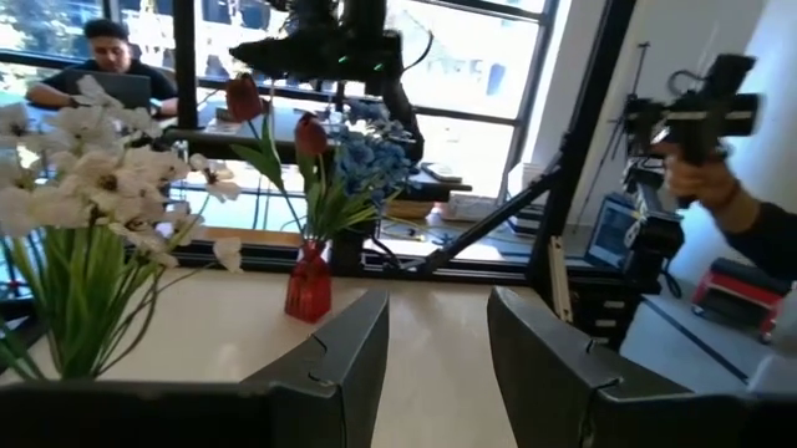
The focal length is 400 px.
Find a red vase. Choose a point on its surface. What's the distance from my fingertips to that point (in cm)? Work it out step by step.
Where the fingertips would meet: at (439, 298), depth ≈ 11.0 cm
Red vase: at (309, 285), depth ≈ 55.9 cm
Forward = object depth - fingertip depth = 55.9 - 11.0 = 44.9 cm
Right of the fingertips ≈ -13.8 cm
Down from the fingertips ≈ 6.1 cm
Total distance = sqrt(forward^2 + right^2 + down^2) = sqrt(44.9^2 + (-13.8)^2 + 6.1^2) = 47.4 cm
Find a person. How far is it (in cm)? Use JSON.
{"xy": [100, 50], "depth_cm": 206.1}
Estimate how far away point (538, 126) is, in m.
3.29
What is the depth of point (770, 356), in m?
2.17
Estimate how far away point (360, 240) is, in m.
0.69
